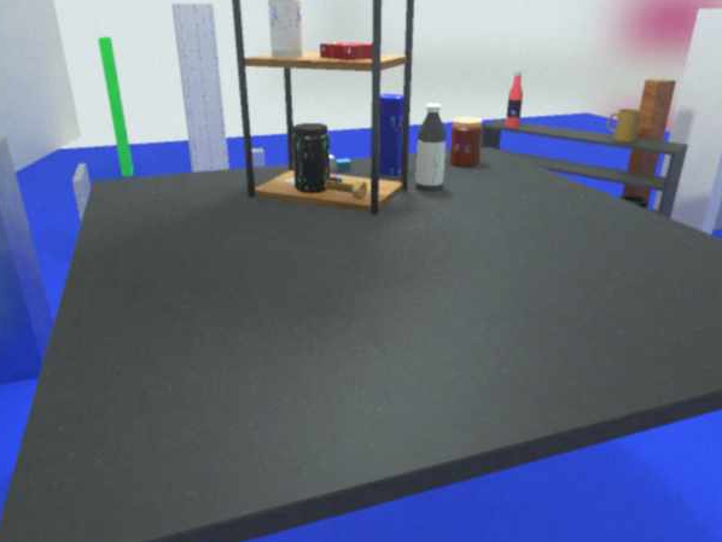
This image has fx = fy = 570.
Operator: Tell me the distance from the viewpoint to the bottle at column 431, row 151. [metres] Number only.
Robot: 1.25
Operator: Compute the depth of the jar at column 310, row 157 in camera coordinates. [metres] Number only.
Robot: 1.19
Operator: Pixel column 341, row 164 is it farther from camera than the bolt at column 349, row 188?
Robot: Yep
